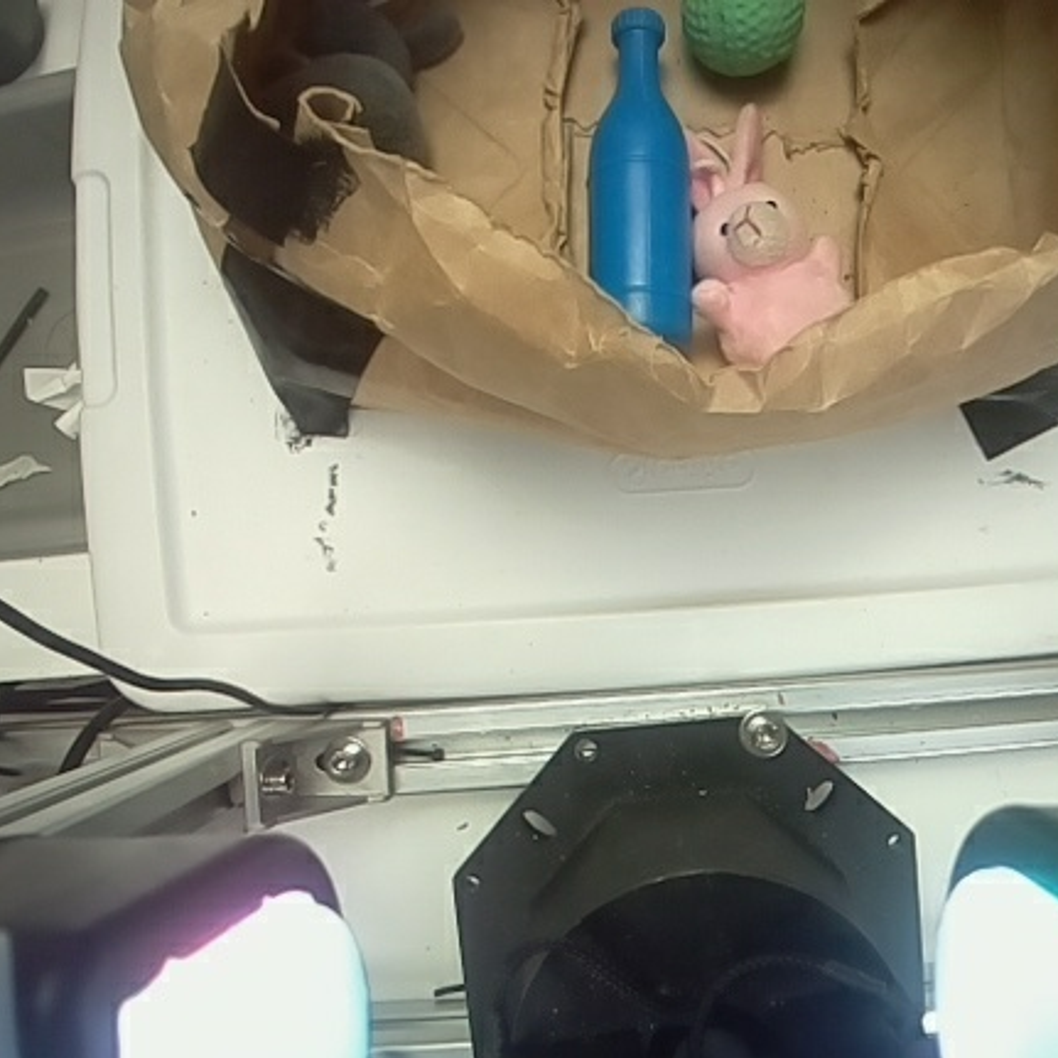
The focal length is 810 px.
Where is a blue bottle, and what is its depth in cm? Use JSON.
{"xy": [641, 219], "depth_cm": 25.6}
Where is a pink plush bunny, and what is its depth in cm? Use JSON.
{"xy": [767, 281], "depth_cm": 26.0}
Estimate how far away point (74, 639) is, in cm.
29.9
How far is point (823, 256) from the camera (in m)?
0.267
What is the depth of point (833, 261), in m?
0.268
